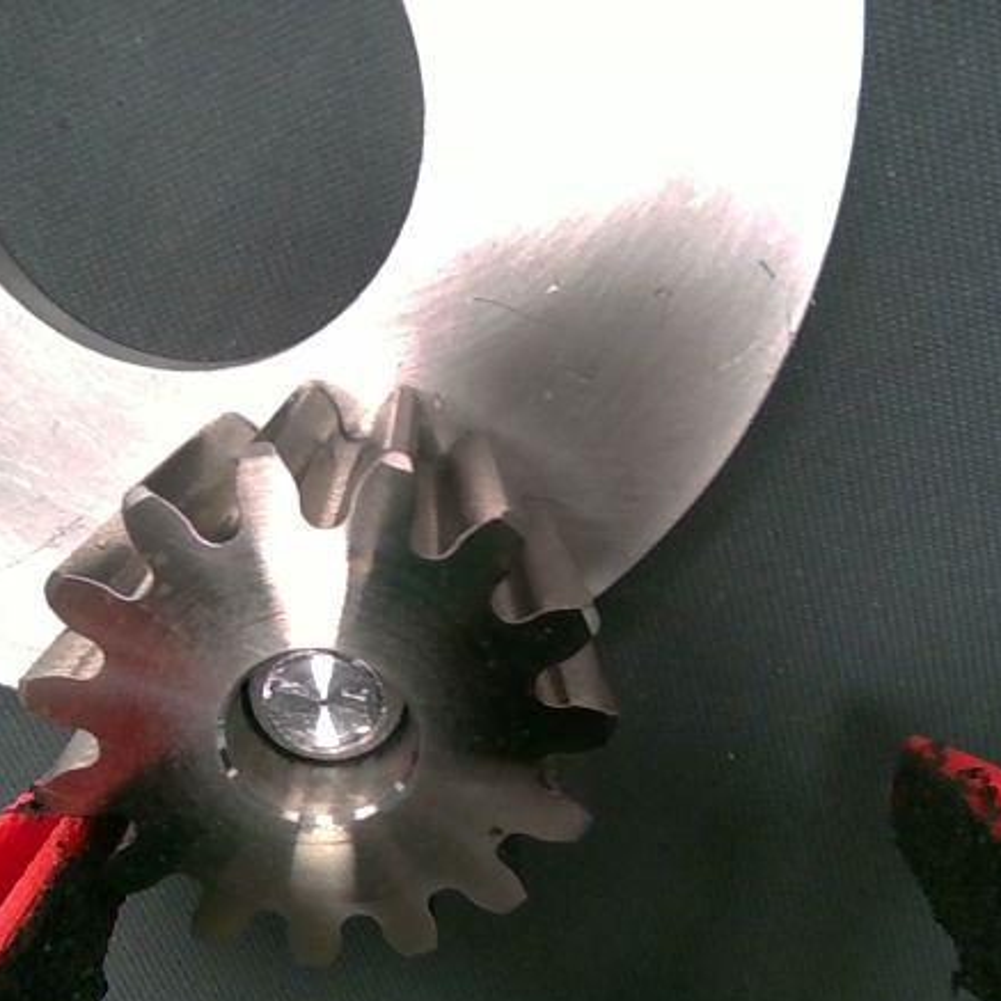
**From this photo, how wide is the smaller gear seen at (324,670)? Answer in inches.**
Approx. 1.7 in

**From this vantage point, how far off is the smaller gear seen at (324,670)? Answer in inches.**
Approx. 3.0 in

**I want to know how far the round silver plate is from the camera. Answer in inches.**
Approx. 3.7 in

